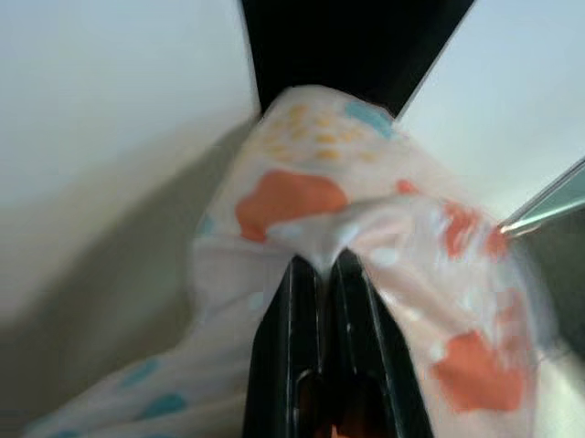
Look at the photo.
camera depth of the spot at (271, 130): 270 millimetres
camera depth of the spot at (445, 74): 374 millimetres
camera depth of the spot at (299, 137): 247 millimetres
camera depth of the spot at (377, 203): 138 millimetres
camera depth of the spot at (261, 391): 66 millimetres
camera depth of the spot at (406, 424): 62 millimetres
